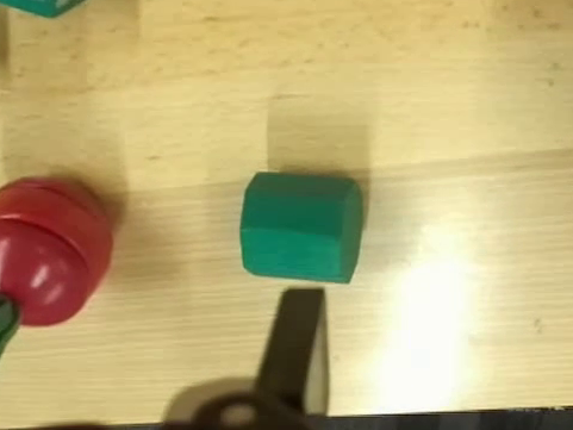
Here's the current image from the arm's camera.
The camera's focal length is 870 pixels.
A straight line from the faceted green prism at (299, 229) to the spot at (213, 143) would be 6 cm long.
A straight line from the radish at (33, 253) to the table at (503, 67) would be 18 cm long.
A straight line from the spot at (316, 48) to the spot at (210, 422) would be 22 cm long.
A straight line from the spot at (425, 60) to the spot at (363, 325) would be 12 cm long.
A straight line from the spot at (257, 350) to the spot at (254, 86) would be 13 cm long.
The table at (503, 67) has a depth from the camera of 30 cm.
